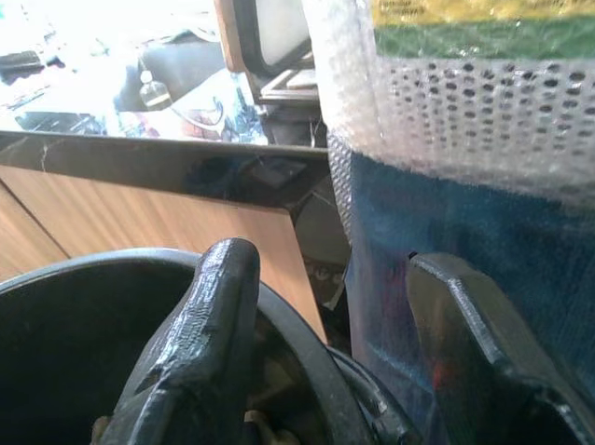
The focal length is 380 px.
From where the picture was taken, the spot at pixel (121, 259) is about eight inches away.
From where the picture was taken, the spot at pixel (364, 234) is about twelve inches away.
From where the picture was taken, the spot at pixel (148, 80) is about forty inches away.
